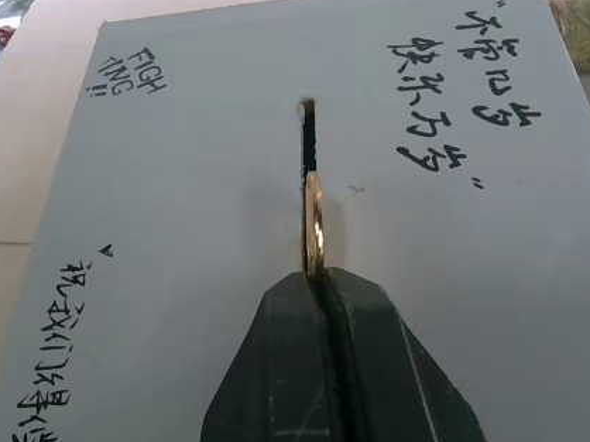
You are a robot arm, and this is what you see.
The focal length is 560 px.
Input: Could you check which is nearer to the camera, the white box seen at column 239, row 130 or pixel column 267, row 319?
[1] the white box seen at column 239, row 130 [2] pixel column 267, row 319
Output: 2
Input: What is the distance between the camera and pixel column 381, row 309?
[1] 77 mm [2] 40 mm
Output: 1
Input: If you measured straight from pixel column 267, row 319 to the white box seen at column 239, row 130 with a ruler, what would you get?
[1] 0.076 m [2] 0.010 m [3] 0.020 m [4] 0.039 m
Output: 1
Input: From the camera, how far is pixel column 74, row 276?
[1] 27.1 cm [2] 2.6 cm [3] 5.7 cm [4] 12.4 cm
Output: 4
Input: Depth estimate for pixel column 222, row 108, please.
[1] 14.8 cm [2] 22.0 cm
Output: 1
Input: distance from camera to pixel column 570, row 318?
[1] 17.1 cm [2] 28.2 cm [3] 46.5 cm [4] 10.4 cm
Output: 4
